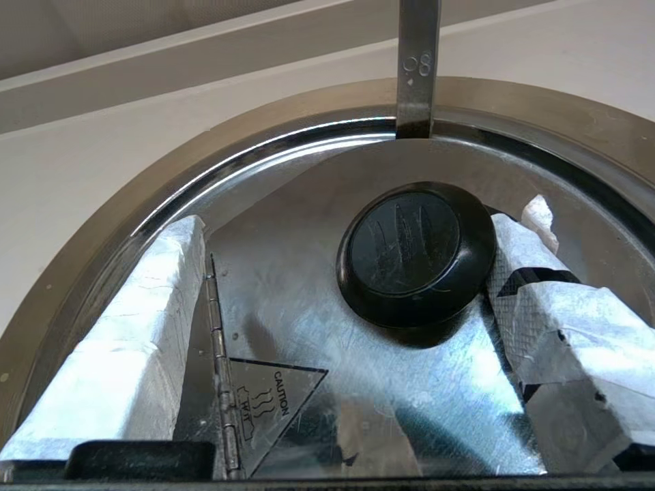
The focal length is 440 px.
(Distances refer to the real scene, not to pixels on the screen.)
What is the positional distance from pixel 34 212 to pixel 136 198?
74mm

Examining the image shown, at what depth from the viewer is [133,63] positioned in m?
0.273

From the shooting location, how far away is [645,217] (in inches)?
6.27

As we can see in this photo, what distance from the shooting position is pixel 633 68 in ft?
0.724

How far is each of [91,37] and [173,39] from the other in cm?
5.9

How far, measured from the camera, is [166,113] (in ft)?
0.908

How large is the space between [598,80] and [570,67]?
0.016 meters

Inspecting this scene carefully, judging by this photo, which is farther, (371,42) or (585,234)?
(371,42)

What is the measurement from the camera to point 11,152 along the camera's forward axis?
0.288m

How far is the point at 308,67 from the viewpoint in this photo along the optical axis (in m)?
0.272

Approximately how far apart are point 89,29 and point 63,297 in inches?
7.33

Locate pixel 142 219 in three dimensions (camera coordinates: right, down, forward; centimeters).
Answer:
(-9.0, -1.3, 20.8)

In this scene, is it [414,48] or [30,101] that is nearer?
[414,48]

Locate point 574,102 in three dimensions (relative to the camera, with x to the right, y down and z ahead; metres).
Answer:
(0.111, -0.065, 0.205)

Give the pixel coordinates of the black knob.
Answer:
(414, 252)

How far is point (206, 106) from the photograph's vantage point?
27.2 centimetres

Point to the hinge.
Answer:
(217,321)

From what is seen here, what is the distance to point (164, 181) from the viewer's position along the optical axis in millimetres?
223
